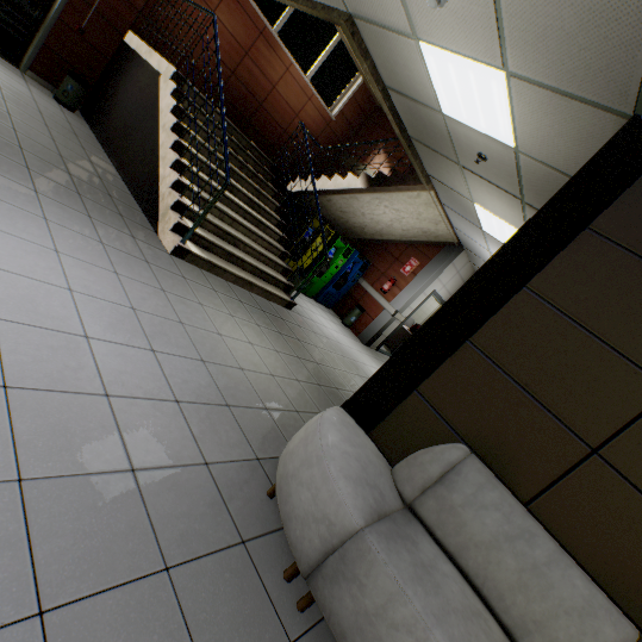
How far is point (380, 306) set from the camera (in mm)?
9718

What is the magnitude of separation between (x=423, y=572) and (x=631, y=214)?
2378 mm

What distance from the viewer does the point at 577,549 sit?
214 cm

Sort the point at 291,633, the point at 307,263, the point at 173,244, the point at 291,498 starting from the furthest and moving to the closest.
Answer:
the point at 307,263, the point at 173,244, the point at 291,498, the point at 291,633

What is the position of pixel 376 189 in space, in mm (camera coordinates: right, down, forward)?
(1072, -2533, 7484)

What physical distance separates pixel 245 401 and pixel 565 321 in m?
2.39

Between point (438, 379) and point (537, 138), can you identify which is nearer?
point (438, 379)

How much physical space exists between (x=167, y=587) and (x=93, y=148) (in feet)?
21.4

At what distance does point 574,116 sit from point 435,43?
1350 millimetres

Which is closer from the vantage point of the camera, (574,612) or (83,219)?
(574,612)

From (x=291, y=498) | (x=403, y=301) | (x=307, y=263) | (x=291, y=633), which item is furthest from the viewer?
(x=403, y=301)

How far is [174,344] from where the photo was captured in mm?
3089

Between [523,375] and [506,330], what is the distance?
0.31 m

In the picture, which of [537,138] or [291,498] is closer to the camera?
[291,498]

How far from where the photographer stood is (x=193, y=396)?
2730 mm

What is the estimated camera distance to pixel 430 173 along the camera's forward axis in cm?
641

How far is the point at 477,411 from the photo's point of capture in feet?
8.36

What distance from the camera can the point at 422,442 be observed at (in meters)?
2.67

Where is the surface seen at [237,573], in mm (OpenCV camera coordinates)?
(-415, 1251, 1852)

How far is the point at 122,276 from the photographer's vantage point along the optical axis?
3339 mm

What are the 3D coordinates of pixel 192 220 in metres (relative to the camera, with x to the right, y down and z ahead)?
(-1.79, -1.38, 5.22)

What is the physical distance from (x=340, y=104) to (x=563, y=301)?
10.1 meters

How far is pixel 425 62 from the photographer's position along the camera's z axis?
3747mm
